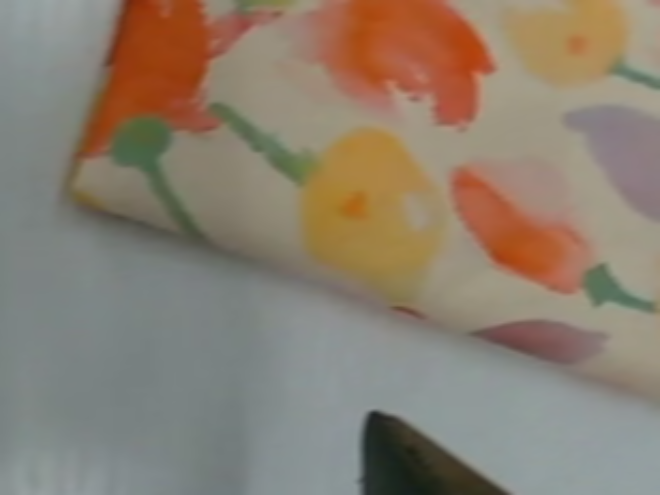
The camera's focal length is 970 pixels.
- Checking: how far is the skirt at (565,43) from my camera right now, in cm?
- 20.2 cm
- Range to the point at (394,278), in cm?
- 19.2 cm
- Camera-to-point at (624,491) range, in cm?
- 23.6 cm
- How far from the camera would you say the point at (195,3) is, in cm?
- 17.1 cm
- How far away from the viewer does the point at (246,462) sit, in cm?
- 19.9 cm
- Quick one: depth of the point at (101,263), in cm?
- 18.2 cm
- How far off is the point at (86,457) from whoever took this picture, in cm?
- 18.6 cm
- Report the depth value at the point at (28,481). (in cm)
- 18.2 cm
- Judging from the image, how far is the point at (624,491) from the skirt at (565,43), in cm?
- 10.5 cm
